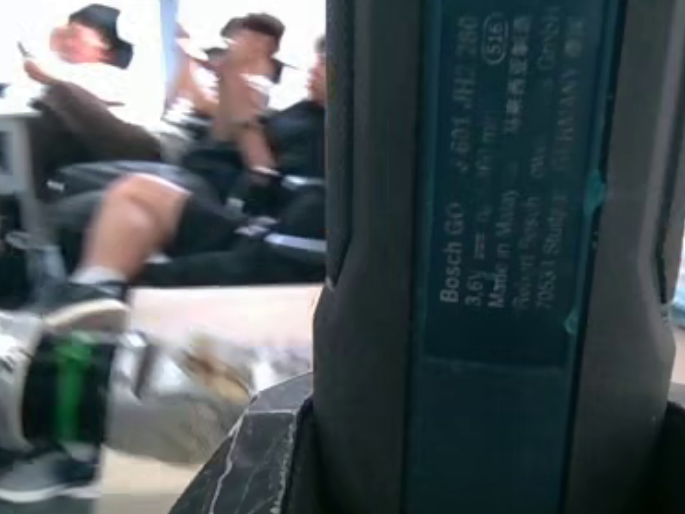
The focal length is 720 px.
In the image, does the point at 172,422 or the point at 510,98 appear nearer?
the point at 510,98

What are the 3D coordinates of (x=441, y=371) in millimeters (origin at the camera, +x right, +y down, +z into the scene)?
(9, 10, 64)

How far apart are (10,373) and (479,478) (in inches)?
12.04

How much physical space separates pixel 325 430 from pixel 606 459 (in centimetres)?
2.9

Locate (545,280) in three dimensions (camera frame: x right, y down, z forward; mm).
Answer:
(17, 2, 60)

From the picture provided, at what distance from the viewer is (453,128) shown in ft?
0.20

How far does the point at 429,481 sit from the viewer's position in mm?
67

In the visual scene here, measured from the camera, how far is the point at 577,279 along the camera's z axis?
6.0 centimetres

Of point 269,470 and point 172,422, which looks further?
point 172,422

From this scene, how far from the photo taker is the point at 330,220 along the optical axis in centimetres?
6.9

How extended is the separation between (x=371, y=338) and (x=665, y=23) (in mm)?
36

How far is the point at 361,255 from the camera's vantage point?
6.5 centimetres

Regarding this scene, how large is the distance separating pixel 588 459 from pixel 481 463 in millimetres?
10

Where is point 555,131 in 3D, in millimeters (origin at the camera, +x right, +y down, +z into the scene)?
(17, -10, 58)

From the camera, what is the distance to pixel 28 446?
334 mm

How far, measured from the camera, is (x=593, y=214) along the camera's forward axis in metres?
0.06

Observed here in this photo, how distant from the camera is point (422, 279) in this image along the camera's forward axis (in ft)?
0.20

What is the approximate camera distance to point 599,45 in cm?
5.7

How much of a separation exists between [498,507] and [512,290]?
22 millimetres
